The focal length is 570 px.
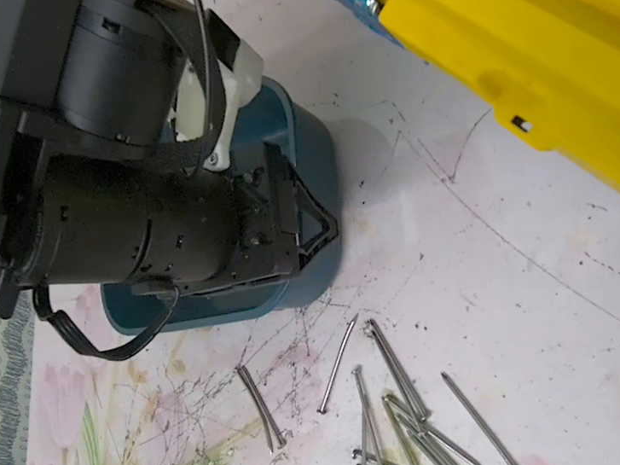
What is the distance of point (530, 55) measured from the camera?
0.17 m

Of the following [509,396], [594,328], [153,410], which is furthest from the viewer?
[153,410]

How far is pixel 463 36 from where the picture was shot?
0.21 meters

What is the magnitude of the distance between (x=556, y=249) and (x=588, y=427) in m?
0.09

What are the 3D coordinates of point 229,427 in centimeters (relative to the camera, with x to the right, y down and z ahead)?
(-7.0, 15.7, 48.4)

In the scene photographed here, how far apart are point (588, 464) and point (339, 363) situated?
0.567 ft

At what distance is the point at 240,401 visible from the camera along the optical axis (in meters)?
0.48

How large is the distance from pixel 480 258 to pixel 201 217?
0.18 metres

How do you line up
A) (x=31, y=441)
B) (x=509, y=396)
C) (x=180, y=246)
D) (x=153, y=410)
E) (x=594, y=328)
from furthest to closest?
1. (x=31, y=441)
2. (x=153, y=410)
3. (x=509, y=396)
4. (x=594, y=328)
5. (x=180, y=246)

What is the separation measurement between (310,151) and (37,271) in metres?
0.23

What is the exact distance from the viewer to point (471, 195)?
14.56 inches

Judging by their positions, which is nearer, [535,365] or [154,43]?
[154,43]

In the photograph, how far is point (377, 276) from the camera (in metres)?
0.41

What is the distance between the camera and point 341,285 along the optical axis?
426 mm

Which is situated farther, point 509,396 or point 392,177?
point 392,177

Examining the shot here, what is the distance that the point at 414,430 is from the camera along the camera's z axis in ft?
1.22

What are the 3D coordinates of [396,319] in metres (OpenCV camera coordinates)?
(0.059, 0.057, 0.393)

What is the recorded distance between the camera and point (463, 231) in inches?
14.56

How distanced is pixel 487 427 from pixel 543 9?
0.804ft

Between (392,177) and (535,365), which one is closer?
(535,365)

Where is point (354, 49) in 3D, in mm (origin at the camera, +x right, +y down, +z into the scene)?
(33, -128, 447)

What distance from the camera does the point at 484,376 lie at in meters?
0.35

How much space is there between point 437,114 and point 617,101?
0.24 metres
